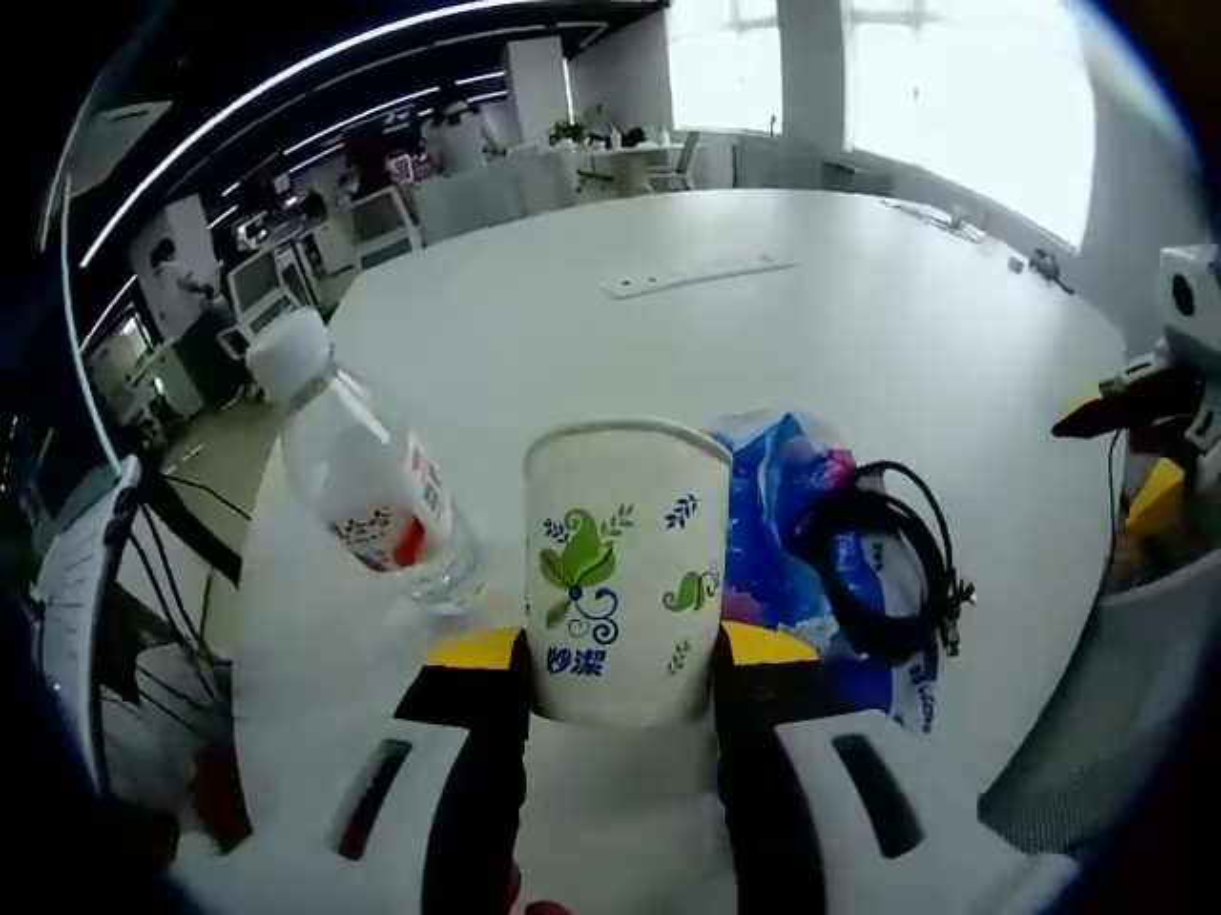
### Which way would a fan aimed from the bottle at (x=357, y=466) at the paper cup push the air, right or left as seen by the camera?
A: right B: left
A: right

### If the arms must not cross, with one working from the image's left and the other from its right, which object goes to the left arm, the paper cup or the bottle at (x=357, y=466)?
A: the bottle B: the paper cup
A: the bottle

